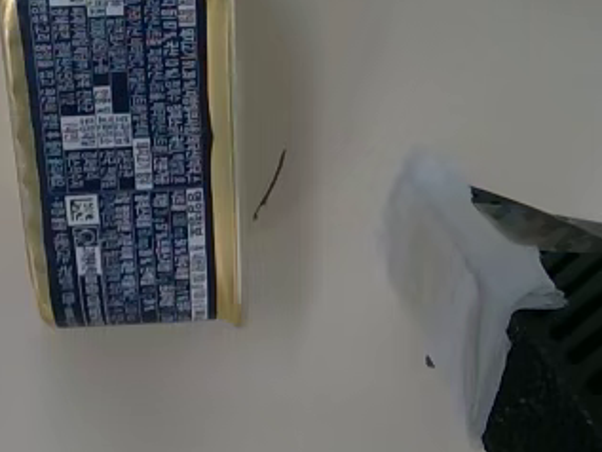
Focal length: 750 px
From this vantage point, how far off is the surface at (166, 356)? 23.8 cm
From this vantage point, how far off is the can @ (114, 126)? 16.1 cm
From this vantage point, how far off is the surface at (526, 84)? 24.0 cm
